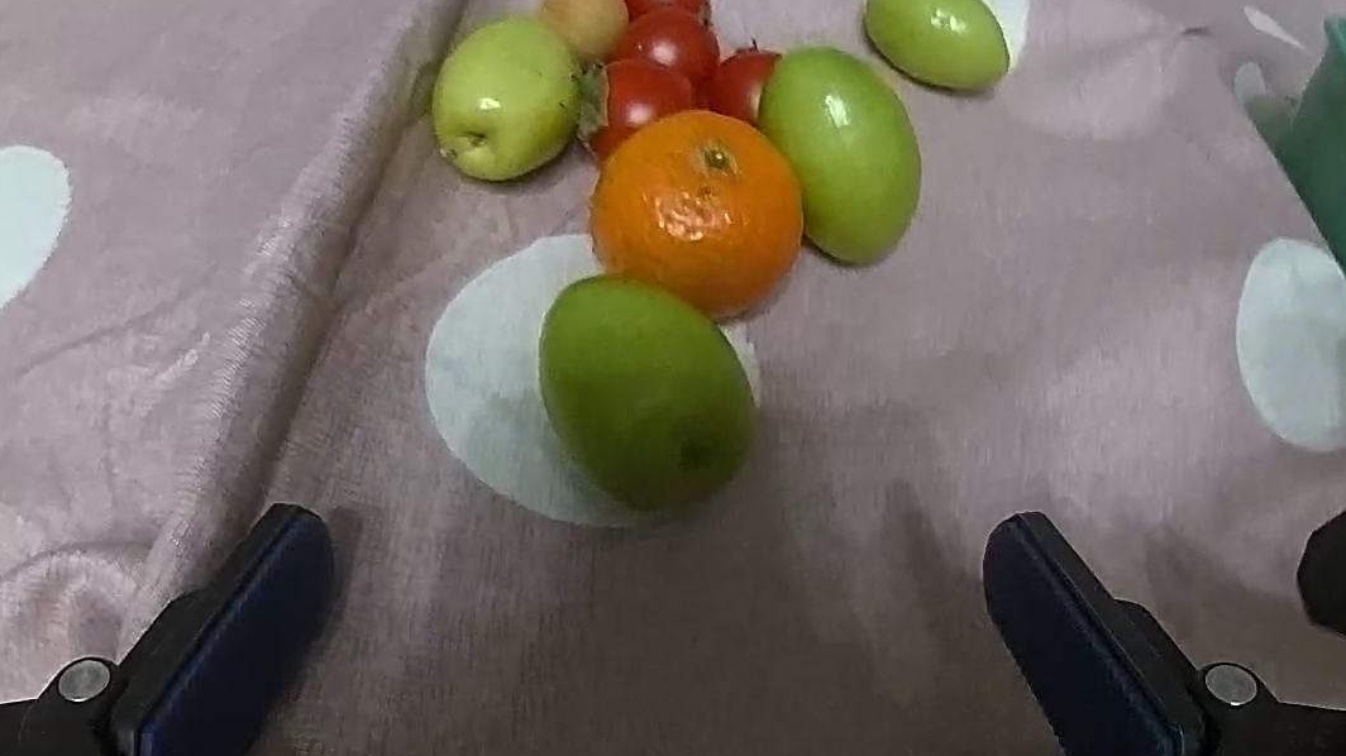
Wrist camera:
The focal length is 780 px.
Which of the green apple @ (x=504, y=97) or the green fruit @ (x=834, y=114) would a right-to-left scan of the image pass over second?
Answer:
the green apple
Claim one: the green fruit @ (x=834, y=114) sits left of the green apple. Claim two: the green fruit @ (x=834, y=114) sits right of the green apple. Which claim is false, the first claim or the second claim?
Answer:
the first claim
